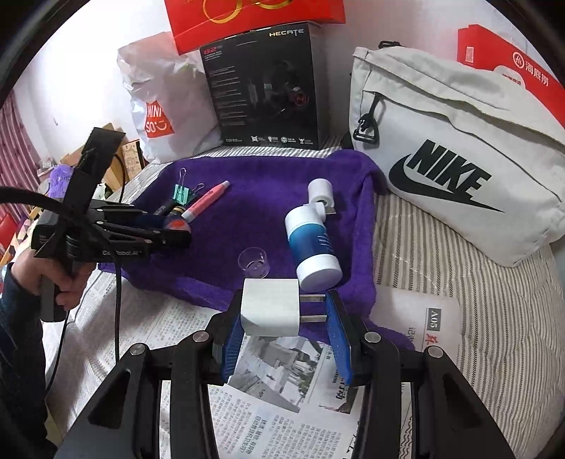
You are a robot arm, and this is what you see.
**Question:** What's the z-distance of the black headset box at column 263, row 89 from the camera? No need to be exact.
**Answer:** About 12 in

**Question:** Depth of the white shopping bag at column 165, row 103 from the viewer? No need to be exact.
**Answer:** About 12 in

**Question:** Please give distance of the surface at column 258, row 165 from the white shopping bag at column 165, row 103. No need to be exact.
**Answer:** About 9 in

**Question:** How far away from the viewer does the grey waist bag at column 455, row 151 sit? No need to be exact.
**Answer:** About 6 in

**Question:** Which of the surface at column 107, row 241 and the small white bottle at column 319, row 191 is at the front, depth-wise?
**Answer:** The surface at column 107, row 241

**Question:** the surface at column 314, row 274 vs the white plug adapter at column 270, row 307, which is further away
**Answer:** The surface at column 314, row 274

